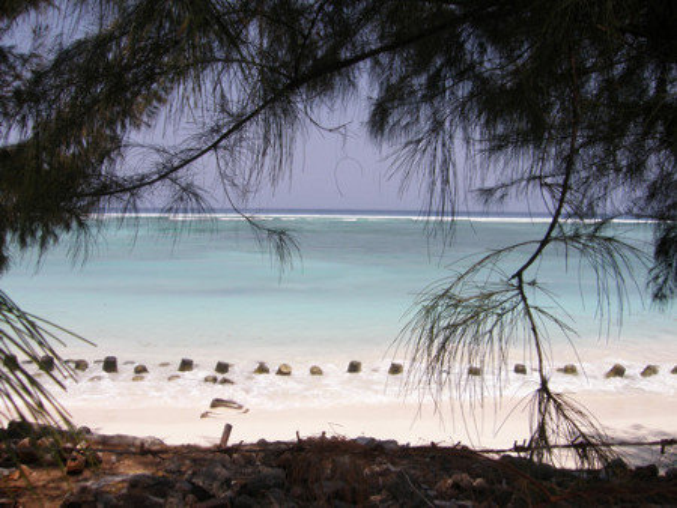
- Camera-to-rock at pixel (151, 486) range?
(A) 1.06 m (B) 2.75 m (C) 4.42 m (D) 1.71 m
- C
